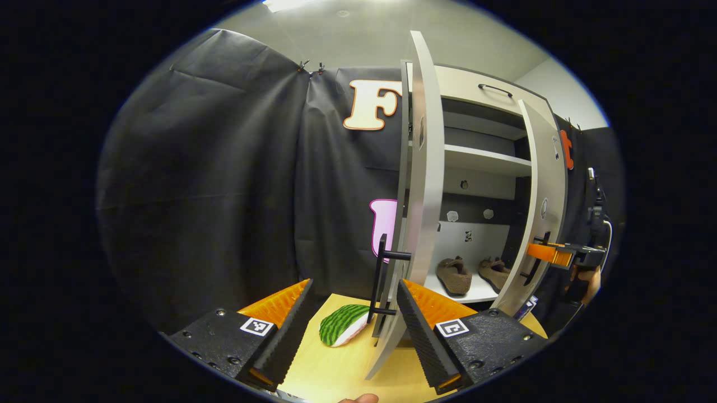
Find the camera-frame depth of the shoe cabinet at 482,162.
410 mm

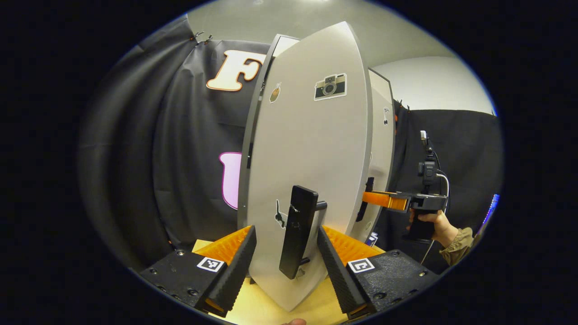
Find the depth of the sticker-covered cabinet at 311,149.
165 mm

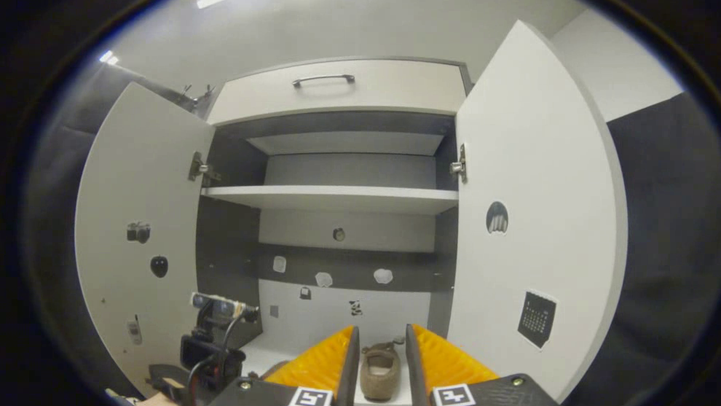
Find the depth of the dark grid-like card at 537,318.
104 mm

